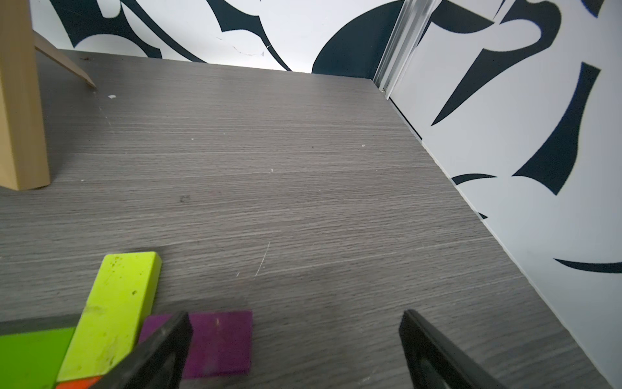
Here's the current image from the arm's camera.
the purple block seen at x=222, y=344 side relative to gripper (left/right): left
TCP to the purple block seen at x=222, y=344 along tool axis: 0.011 metres
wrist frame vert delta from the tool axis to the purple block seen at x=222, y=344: down by 0.035 metres
